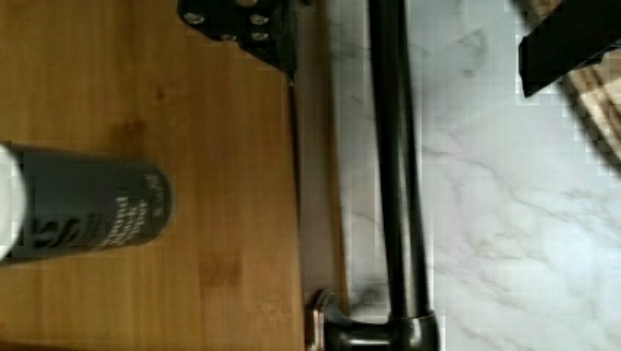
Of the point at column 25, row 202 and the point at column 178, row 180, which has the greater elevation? The point at column 25, row 202.
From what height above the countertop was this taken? 198 millimetres.
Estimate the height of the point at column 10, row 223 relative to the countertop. 85 millimetres.
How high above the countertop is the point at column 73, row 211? 64 millimetres.
